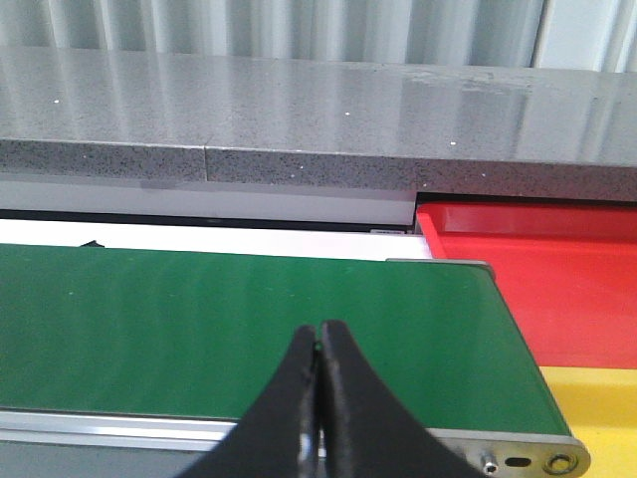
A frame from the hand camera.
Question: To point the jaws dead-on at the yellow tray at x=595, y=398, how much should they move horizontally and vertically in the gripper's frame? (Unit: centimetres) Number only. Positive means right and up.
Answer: [17.4, -14.1]

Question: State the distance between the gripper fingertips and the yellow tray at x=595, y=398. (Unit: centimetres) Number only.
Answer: 27.5

